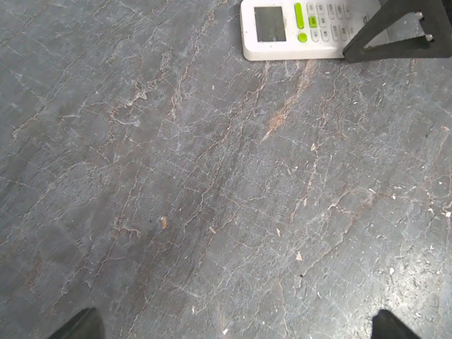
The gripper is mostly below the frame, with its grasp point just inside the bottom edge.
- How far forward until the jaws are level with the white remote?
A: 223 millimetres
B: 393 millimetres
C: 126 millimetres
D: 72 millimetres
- A
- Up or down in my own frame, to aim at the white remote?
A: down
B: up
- B
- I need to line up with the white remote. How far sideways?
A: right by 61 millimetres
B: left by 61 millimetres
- A
